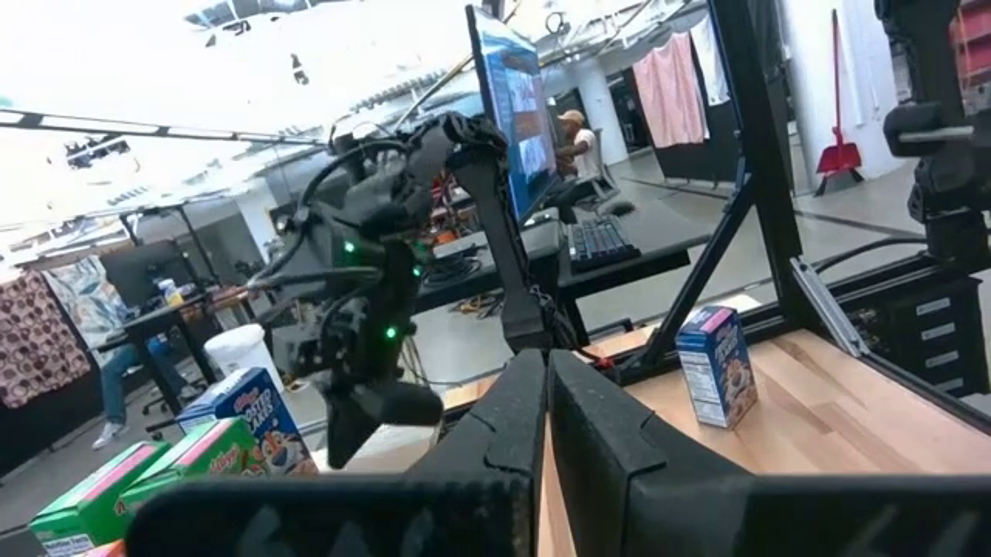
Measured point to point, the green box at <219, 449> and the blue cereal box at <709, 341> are 469 millimetres apart.
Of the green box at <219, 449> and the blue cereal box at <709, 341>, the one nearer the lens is the green box.
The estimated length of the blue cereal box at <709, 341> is 140 millimetres.
